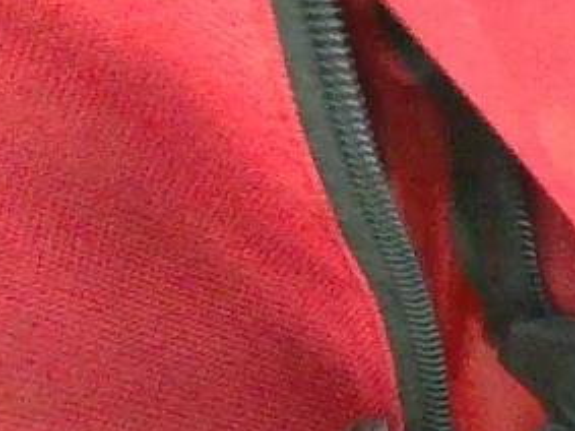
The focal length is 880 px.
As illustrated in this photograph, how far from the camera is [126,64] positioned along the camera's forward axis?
13.1 centimetres

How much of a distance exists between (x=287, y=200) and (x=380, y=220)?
0.045 feet

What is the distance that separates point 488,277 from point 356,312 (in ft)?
0.079

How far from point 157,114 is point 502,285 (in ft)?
0.193

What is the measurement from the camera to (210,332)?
135 millimetres

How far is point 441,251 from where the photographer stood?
144 millimetres

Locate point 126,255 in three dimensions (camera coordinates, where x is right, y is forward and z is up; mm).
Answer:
(-22, 133, -6)

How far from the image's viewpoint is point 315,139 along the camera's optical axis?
0.421ft

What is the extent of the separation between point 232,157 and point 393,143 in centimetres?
2.5

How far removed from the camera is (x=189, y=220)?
5.18 inches

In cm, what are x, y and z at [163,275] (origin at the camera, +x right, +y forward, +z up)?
(-1.7, 13.3, -0.9)

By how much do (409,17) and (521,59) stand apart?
59 mm

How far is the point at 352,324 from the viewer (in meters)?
0.135

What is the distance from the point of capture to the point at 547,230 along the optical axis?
0.135m

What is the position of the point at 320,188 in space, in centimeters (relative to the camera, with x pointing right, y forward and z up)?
(0.5, 12.8, 0.4)

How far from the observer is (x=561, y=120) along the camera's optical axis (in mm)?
177

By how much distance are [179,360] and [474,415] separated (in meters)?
0.053

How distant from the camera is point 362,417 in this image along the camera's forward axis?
0.140 meters
